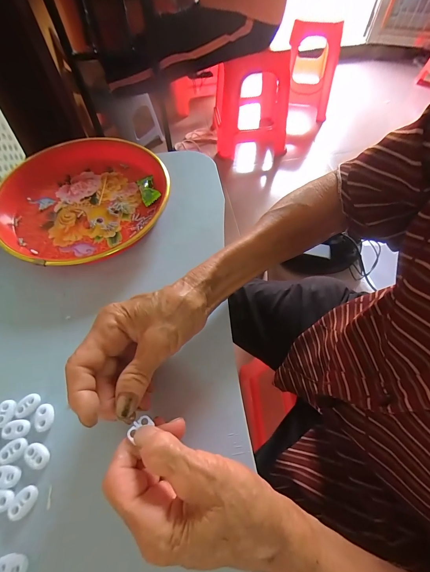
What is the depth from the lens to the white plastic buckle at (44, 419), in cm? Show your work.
Edge pixels: (44, 403), (44, 432)
Actual span parallel to the image plane ≈ 2.5 cm
Span in pixels = 432 − 403 = 29 px
Focal length ≈ 270 px
Depth = focal length × actual span / span in pixels = 270 × 2.5 / 29 = 23.3 cm
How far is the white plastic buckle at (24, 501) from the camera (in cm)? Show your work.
Edge pixels: (34, 485), (12, 521)
Actual span parallel to the image plane ≈ 3.2 cm
Span in pixels = √((34 − 12)² + (521 − 485)²) = 42 px
Depth = focal length × actual span / span in pixels = 270 × 3.2 / 42 = 20.6 cm
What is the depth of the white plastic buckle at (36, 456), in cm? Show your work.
Edge pixels: (36, 442), (36, 470)
Actual span parallel to the image plane ≈ 2.3 cm
Span in pixels = 470 − 442 = 28 px
Depth = focal length × actual span / span in pixels = 270 × 2.3 / 28 = 22.2 cm
